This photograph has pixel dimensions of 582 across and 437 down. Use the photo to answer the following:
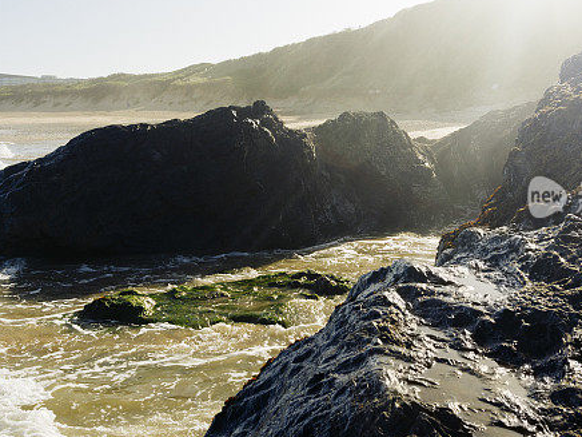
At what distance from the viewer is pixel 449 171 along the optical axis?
50.8 ft

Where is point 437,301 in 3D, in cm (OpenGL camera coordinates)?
(93, -53, -369)

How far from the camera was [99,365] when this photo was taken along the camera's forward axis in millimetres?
6661

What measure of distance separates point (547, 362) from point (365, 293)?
55.6 inches

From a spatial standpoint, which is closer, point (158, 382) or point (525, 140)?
point (158, 382)

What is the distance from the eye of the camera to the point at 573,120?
673 cm

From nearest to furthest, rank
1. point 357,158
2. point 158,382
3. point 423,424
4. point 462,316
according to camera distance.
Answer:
1. point 423,424
2. point 462,316
3. point 158,382
4. point 357,158

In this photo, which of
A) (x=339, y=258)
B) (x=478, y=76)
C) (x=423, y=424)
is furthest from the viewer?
(x=478, y=76)

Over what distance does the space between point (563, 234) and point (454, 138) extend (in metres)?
12.8

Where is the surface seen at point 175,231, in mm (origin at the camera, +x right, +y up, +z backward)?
(-2378, -265, -11826)

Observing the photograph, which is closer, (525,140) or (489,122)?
(525,140)

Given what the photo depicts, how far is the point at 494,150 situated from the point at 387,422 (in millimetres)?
13631

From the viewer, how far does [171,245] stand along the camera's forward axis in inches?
463

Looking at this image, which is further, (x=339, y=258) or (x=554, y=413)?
(x=339, y=258)

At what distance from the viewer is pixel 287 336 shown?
7.32 metres

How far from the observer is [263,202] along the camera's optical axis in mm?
12322

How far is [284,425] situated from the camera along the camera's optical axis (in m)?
3.04

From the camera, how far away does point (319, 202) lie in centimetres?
1309

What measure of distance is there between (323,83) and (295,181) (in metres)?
44.1

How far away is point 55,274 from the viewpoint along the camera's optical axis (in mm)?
10521

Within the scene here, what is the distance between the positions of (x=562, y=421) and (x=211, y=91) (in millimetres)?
57467

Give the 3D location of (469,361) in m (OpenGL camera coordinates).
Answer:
(0.96, -0.77, -3.14)

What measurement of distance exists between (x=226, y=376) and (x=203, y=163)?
6.62 metres
